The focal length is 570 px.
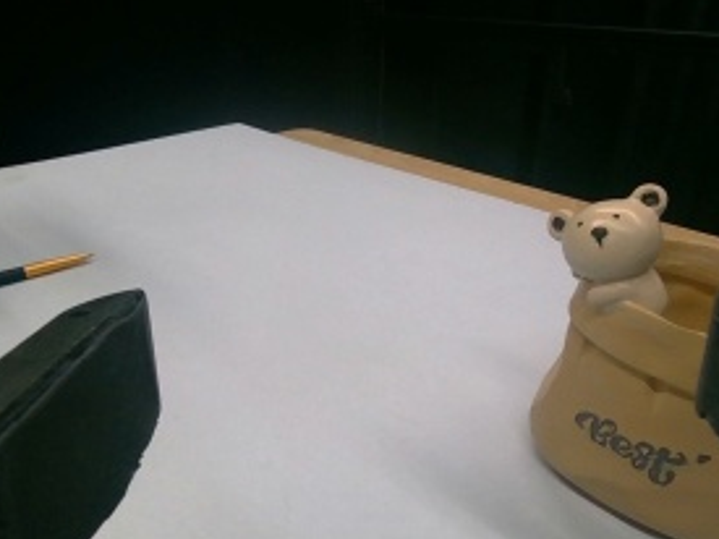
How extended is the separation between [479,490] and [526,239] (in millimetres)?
233

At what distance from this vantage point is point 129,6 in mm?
1057

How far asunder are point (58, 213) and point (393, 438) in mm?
343

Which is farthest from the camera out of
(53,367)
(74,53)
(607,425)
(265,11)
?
(265,11)

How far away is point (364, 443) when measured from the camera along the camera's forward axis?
22.4 cm

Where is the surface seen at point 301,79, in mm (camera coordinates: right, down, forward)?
(-146, -485, 1457)

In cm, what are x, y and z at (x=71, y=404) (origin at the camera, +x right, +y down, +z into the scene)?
(-3.3, 1.6, 6.6)

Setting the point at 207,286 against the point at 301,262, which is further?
the point at 301,262

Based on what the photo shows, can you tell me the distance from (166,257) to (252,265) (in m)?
0.06

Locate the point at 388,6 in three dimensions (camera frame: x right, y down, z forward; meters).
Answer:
(0.076, -0.688, 1.484)

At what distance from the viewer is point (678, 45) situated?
972 millimetres

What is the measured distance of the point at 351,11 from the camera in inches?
58.52

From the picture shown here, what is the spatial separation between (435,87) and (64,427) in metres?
1.44

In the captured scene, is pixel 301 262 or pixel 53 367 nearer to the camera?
pixel 53 367

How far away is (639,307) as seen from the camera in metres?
0.16

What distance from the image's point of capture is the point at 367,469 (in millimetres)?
212

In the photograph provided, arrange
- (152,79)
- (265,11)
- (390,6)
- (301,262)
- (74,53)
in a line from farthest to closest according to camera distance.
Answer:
1. (390,6)
2. (265,11)
3. (152,79)
4. (74,53)
5. (301,262)

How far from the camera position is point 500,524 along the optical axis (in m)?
0.19

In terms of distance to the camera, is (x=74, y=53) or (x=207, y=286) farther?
(x=74, y=53)

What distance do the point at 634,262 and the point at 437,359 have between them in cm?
12.6

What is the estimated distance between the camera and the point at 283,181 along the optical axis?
510mm

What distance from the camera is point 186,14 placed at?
3.792 feet

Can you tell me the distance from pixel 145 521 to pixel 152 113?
110.5cm
